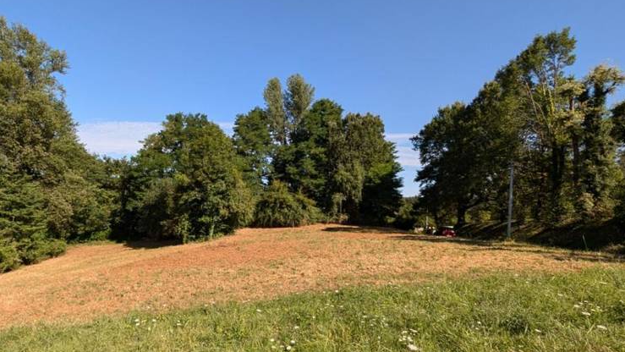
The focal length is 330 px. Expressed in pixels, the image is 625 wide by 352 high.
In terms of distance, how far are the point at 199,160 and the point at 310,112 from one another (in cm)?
2197

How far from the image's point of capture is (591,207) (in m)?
19.8

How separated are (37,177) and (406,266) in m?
27.1

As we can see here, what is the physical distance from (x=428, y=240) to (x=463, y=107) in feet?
65.1

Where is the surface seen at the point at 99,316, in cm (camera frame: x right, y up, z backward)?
(-557, -367, -769)

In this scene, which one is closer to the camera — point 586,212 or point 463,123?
point 586,212

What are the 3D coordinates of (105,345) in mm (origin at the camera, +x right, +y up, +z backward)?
(-3172, -2586, -4469)

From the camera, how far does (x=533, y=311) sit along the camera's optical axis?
445 cm

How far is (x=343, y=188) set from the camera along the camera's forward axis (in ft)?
124

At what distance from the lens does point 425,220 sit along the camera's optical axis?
40939 millimetres

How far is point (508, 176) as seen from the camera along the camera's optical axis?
96.1 ft

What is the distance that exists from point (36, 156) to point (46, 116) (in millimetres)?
3115

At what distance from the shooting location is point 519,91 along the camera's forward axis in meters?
27.9

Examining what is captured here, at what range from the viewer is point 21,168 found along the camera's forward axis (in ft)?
74.0

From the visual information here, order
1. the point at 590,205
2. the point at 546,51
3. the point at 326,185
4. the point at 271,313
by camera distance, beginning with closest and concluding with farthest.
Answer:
1. the point at 271,313
2. the point at 590,205
3. the point at 546,51
4. the point at 326,185

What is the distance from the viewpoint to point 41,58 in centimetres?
2668

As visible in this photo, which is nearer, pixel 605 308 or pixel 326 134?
pixel 605 308

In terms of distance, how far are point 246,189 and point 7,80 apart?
19.4 meters

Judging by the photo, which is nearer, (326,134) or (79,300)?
(79,300)

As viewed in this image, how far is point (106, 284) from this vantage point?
41.5ft

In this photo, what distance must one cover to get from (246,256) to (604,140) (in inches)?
784

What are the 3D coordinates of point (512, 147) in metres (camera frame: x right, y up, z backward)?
(15.09, 1.89, -28.20)

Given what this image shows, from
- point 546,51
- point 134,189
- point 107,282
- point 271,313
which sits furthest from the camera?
point 134,189
